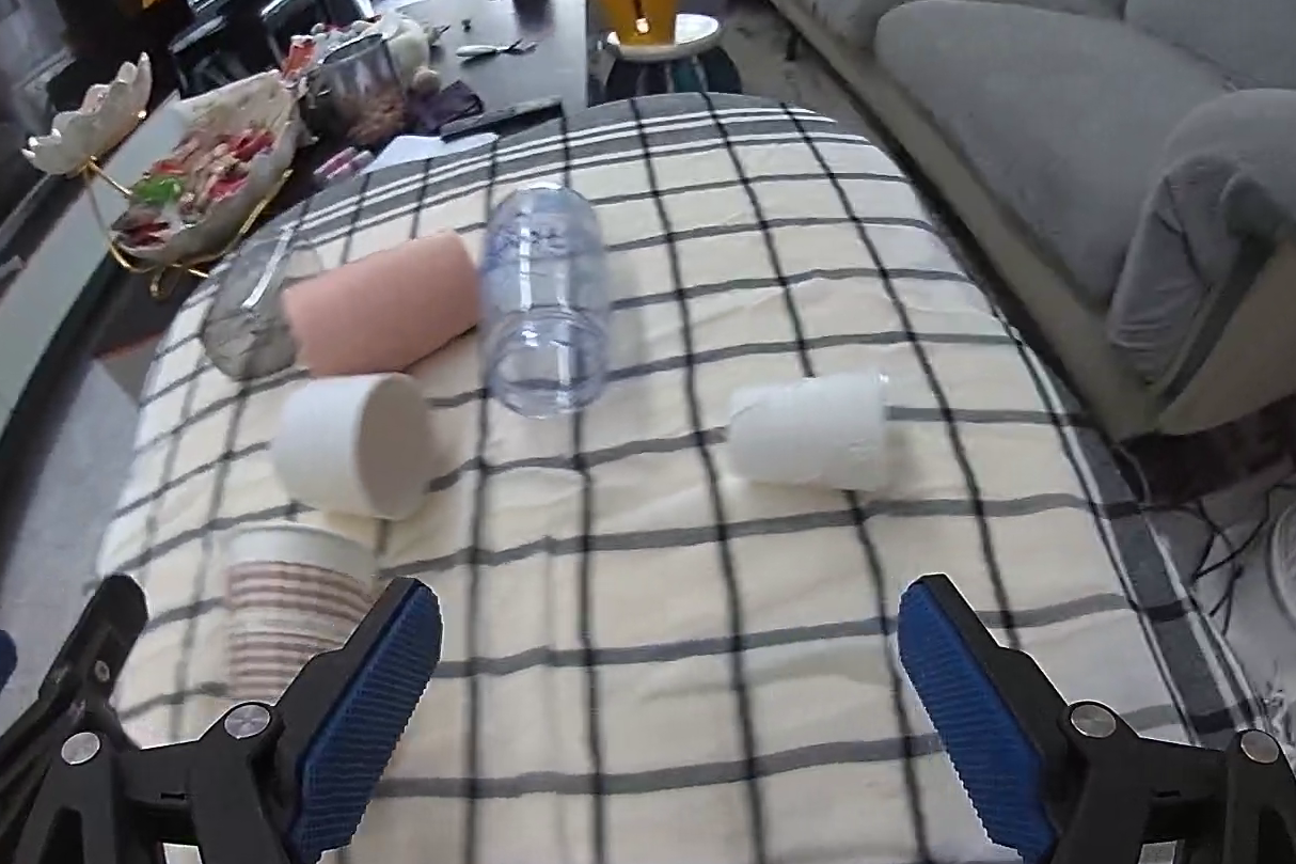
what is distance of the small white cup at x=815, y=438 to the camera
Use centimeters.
Approximately 25 cm.
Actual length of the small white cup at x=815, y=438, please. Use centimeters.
Around 7 cm, longest side.
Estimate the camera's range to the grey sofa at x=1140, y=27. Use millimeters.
Around 887 mm.
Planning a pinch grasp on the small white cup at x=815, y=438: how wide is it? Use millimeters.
Roughly 44 mm.
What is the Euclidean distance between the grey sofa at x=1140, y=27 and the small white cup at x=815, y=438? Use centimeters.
The distance is about 133 cm.
